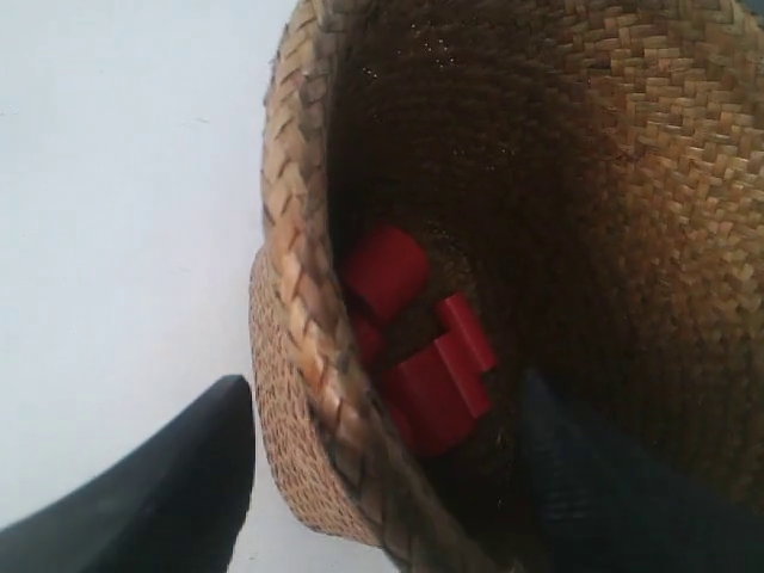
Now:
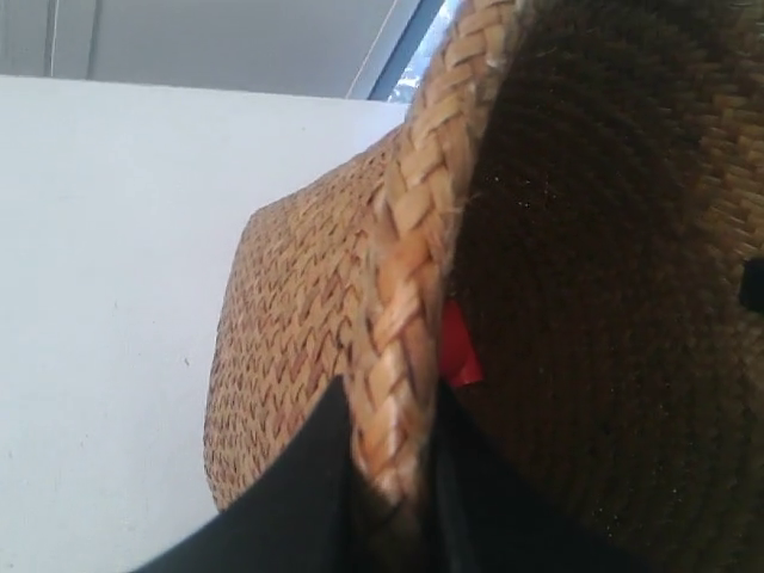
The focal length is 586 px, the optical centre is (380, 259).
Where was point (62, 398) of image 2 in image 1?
[171, 383]
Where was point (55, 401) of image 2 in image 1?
[163, 388]
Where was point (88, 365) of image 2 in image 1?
[202, 342]
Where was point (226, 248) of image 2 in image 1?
hidden
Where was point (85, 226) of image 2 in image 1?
[204, 150]
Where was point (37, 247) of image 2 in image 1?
[149, 176]
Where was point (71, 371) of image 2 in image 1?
[182, 349]
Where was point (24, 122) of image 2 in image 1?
out of view
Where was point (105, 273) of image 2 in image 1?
[225, 219]
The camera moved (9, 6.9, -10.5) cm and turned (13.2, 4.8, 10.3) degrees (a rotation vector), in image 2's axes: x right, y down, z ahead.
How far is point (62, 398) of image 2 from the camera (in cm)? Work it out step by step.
Match in image 1: (171, 383)
Lens distortion: small
Corrected for the turn = (171, 383) rotated by (-13.2, -4.8, -10.3) degrees = (134, 587)
Shift in y = 587 - 398 = 189 px
Pixels from centre = 587 - 259 = 328 px
Depth = (focal length * move down - pixels from centre * move ahead) / shift = (586 * 6.9 - 328 * (-10.5)) / 189 = (4043.4 - (-3444)) / 189 = 7487.4 / 189 = 39.6 cm
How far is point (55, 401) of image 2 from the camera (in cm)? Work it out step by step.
Match in image 1: (163, 388)
Lens distortion: small
Corrected for the turn = (163, 388) rotated by (-13.2, -4.8, -10.3) degrees = (125, 595)
Shift in y = 595 - 401 = 194 px
Pixels from centre = 595 - 259 = 336 px
Depth = (focal length * move down - pixels from centre * move ahead) / shift = (586 * 6.9 - 336 * (-10.5)) / 194 = (4043.4 - (-3528)) / 194 = 7571.4 / 194 = 39.0 cm
